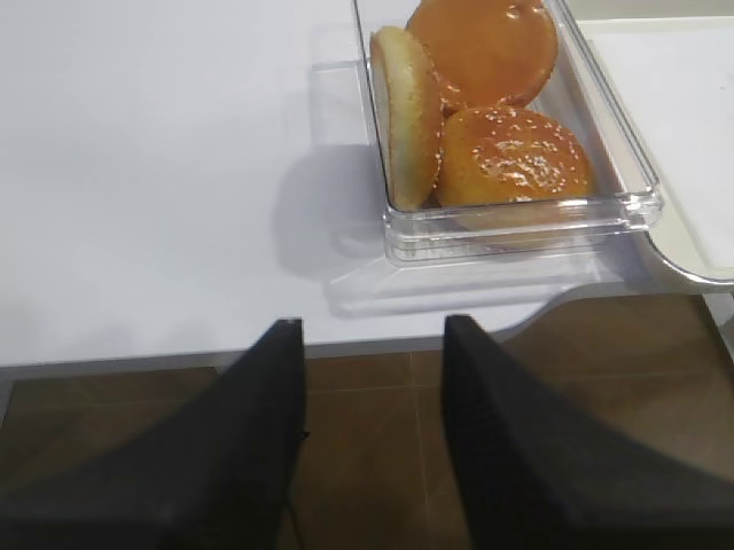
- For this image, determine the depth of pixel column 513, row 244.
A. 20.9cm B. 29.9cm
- B
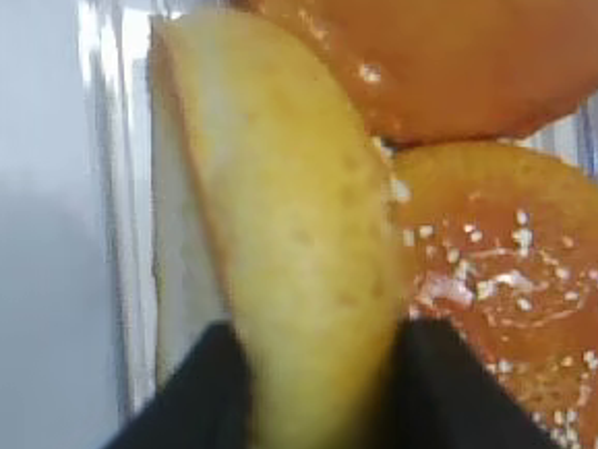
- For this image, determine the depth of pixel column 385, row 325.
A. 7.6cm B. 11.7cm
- B
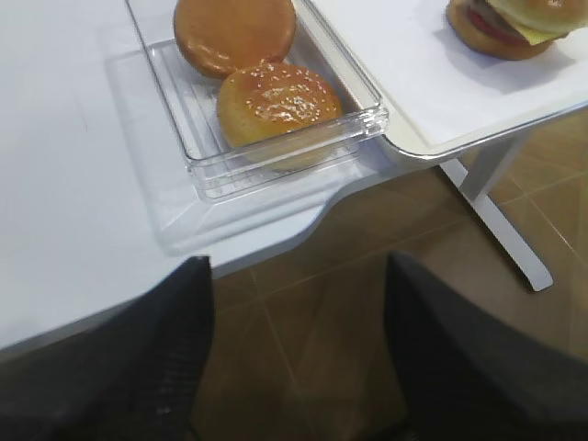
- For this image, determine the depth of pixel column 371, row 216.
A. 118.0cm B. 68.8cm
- A
